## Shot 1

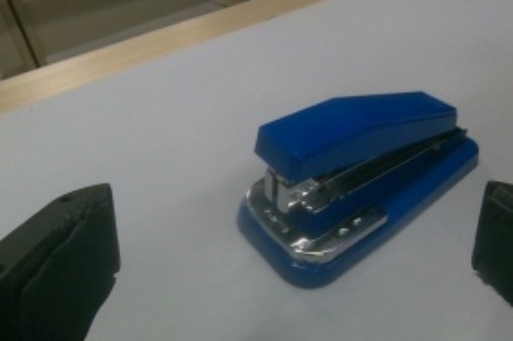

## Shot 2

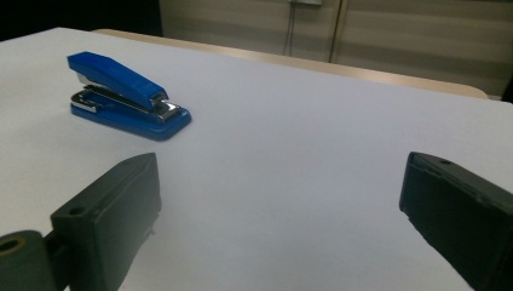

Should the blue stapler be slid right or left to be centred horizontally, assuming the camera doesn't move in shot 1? left
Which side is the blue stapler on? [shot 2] left
